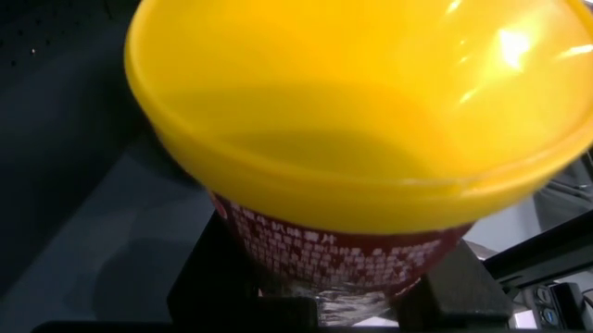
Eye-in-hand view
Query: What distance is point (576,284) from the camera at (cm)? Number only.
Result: 43.2
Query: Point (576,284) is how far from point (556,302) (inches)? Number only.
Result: 1.6
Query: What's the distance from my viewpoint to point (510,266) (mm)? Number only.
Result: 292
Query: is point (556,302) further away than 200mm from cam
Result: Yes.
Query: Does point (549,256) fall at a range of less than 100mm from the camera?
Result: No.
